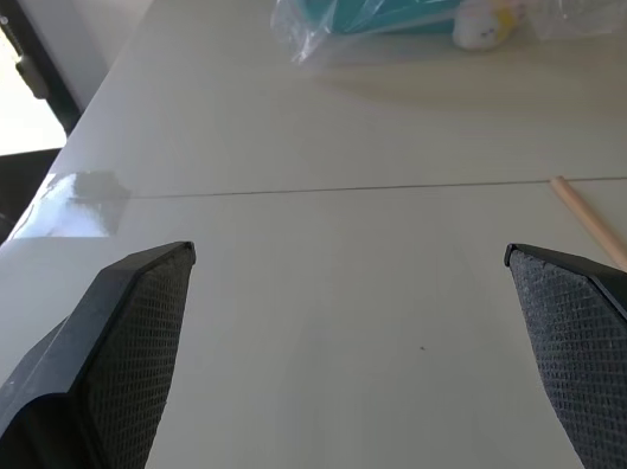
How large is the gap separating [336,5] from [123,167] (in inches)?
8.44

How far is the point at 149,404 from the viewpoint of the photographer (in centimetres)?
7.7

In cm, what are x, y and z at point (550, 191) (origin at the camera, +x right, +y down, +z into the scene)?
(14.0, -2.6, 27.9)

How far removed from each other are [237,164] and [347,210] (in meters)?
0.094

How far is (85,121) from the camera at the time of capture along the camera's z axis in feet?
1.319

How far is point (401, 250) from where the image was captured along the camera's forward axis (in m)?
0.264

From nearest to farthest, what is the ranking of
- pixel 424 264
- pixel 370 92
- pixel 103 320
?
pixel 103 320
pixel 424 264
pixel 370 92

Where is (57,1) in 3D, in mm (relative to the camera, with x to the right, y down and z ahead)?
(-472, -430, 843)

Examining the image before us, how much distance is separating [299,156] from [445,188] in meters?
0.103

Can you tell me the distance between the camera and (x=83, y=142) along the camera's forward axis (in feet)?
1.249

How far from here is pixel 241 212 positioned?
0.992 ft

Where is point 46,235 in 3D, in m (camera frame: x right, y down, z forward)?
(-0.181, 0.000, 0.315)

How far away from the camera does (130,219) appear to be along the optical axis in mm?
313

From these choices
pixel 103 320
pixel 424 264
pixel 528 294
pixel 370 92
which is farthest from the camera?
pixel 370 92

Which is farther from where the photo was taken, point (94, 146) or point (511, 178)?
point (94, 146)

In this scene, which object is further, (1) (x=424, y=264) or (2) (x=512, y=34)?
(2) (x=512, y=34)

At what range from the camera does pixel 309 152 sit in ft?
1.094

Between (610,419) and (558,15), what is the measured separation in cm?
37.4

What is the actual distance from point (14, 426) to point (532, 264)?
8.9 cm

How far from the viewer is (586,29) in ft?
1.216

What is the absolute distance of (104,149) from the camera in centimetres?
36.9

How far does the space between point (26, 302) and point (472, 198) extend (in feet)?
0.897

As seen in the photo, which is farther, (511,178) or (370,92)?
(370,92)
